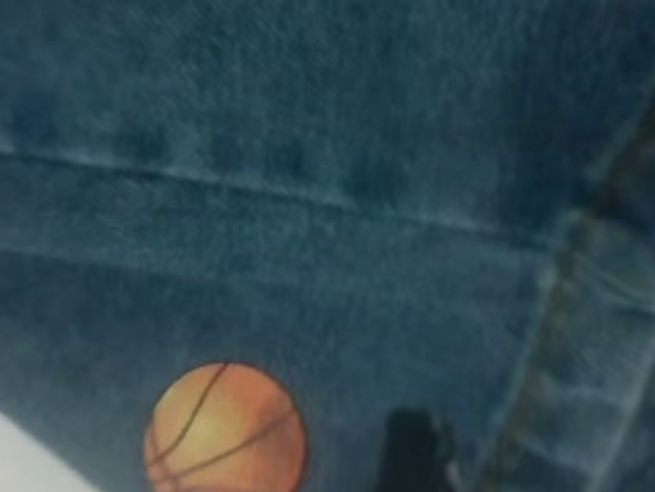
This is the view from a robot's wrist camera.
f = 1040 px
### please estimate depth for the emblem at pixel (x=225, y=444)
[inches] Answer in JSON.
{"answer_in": 8.6}

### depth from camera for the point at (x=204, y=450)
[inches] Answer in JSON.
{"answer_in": 8.6}

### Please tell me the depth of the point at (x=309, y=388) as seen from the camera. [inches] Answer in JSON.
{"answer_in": 8.4}

